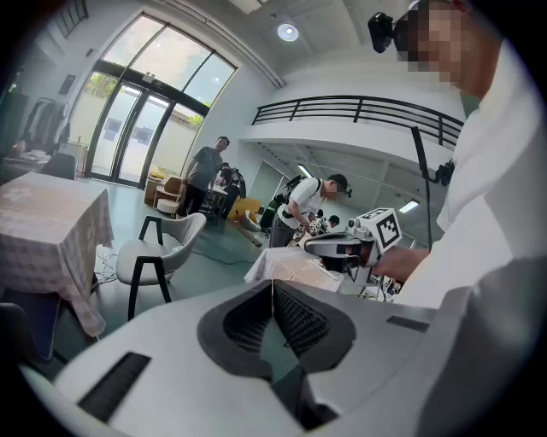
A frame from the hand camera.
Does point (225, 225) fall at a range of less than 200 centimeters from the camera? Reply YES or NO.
NO
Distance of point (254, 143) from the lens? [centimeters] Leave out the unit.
403.0
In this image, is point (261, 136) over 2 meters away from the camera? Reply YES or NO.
YES
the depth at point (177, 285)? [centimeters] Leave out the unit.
97.9
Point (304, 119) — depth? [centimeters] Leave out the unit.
250.3
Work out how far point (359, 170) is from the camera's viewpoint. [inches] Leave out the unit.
110.0
